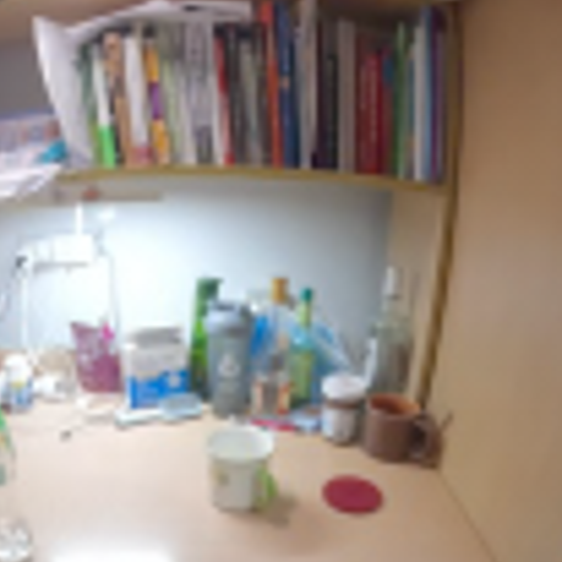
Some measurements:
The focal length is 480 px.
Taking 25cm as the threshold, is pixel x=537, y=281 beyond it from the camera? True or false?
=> true
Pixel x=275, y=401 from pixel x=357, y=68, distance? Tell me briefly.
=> They're about 62.6cm apart.
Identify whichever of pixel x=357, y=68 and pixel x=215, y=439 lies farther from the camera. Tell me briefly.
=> Pixel x=357, y=68 is further.
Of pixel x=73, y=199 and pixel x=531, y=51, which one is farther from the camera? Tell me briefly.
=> The farther one is pixel x=73, y=199.
